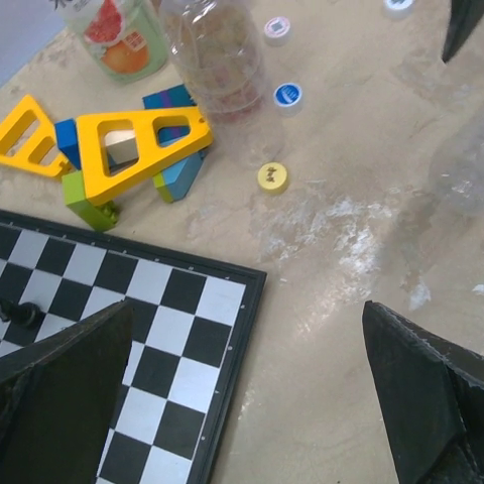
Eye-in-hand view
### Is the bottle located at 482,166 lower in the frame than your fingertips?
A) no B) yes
A) no

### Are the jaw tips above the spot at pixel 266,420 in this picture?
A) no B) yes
B) yes

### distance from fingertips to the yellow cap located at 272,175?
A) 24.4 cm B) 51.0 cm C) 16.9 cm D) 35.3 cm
A) 24.4 cm

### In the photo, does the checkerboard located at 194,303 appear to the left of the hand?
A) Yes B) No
A) Yes

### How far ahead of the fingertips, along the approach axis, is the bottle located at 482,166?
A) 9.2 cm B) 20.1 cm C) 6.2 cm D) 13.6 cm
B) 20.1 cm

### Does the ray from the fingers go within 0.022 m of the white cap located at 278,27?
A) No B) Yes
A) No

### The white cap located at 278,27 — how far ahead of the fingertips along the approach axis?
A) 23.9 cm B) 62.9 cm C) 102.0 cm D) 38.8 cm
D) 38.8 cm

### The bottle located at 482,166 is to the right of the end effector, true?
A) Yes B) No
A) Yes

